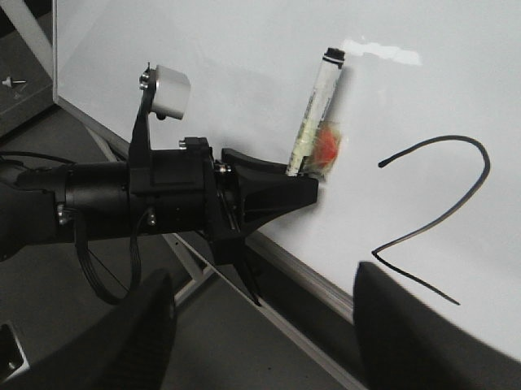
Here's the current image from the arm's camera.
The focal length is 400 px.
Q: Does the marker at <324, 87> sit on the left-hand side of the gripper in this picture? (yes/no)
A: No.
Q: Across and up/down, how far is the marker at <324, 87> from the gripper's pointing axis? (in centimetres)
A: It's 4.6 centimetres to the right and 3.7 centimetres up.
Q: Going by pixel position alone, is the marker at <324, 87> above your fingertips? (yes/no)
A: Yes.
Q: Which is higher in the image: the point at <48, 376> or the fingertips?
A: In the image, the fingertips appear higher than the point at <48, 376>.
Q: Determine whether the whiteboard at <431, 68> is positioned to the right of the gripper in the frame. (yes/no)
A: Yes.
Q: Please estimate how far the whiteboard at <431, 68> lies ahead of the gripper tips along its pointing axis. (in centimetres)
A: 16.2 centimetres or so.
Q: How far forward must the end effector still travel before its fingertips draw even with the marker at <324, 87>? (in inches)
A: 7.7 inches from the fingertips.
